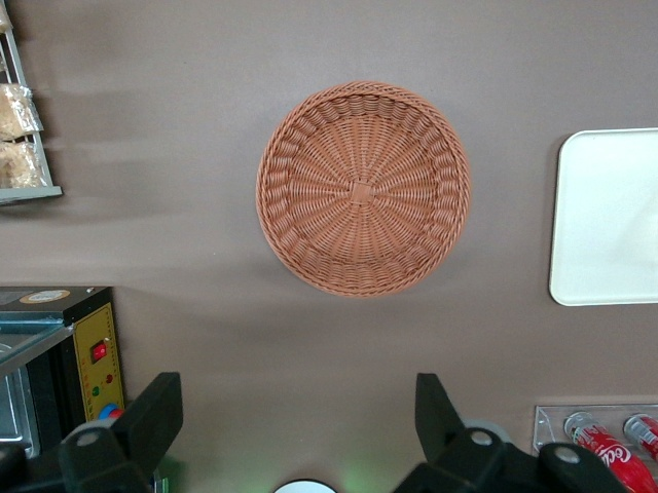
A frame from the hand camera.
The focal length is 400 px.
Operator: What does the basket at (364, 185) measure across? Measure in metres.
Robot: Close to 0.289 m.
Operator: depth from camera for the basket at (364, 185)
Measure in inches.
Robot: Around 23.1 in.
